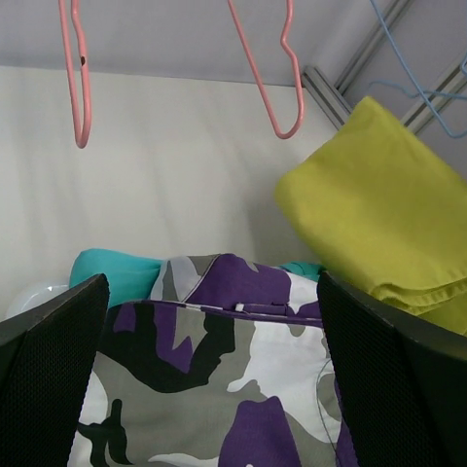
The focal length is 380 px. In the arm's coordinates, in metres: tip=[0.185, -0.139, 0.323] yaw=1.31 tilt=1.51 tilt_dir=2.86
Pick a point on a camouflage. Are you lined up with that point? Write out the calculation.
Camouflage: pixel (214, 372)
Going straight down, the gripper lands at: (144, 382)
Error right in the image ≈ 0.051 m
Error up in the image ≈ 0.011 m
Image right, in the arm's axes = (cos(yaw), sin(yaw)) = (cos(1.31), sin(1.31)) = (0.258, 0.966)
Image up, in the arm's axes = (-sin(yaw), cos(yaw)) = (-0.966, 0.258)
Move = error right * image right + error up * image up = 0.051 * (0.258, 0.966) + 0.011 * (-0.966, 0.258) = (0.003, 0.052) m
New position = tip + move = (0.185, -0.139) + (0.003, 0.052) = (0.188, -0.087) m
Length of the move = sqrt(0.003^2 + 0.052^2) = 0.052 m
Lined up (within 0.02 m)? 0.052 >= 0.02, so no
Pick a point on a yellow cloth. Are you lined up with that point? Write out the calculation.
Yellow cloth: pixel (384, 213)
Going straight down, the gripper lands at: (144, 382)
Error right in the image ≈ 0.265 m
Error up in the image ≈ 0.214 m
Image right, in the arm's axes = (cos(yaw), sin(yaw)) = (cos(1.31), sin(1.31)) = (0.258, 0.966)
Image up, in the arm's axes = (-sin(yaw), cos(yaw)) = (-0.966, 0.258)
Move = error right * image right + error up * image up = 0.265 * (0.258, 0.966) + 0.214 * (-0.966, 0.258) = (-0.138, 0.311) m
New position = tip + move = (0.185, -0.139) + (-0.138, 0.311) = (0.047, 0.172) m
Length of the move = sqrt((-0.138)^2 + 0.311^2) = 0.340 m
Lined up (within 0.02 m)? 0.340 >= 0.02, so no
